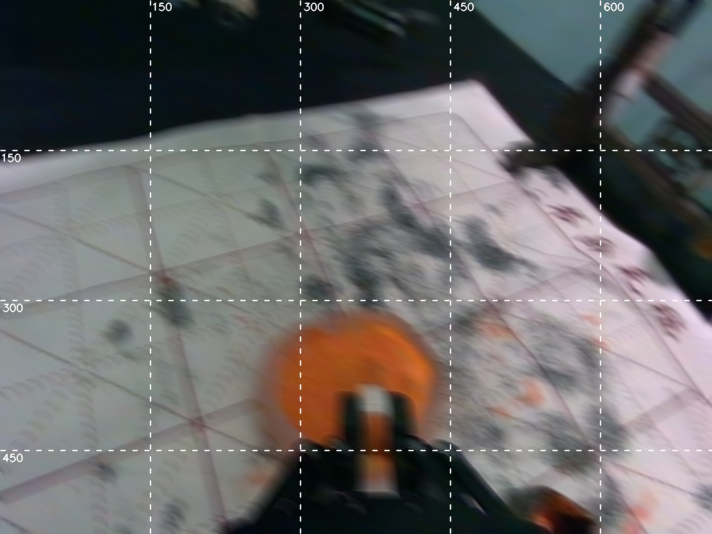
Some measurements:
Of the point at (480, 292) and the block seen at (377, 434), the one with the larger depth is the point at (480, 292).
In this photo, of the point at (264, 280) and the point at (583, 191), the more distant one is the point at (583, 191).
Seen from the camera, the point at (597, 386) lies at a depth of 27.1cm.
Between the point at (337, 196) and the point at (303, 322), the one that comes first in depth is the point at (303, 322).
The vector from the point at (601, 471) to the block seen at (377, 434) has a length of 17.3cm.
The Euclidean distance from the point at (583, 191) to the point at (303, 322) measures 27.6cm.
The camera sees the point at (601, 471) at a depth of 24.3cm.
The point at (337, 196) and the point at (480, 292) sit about 12.8cm from each other.
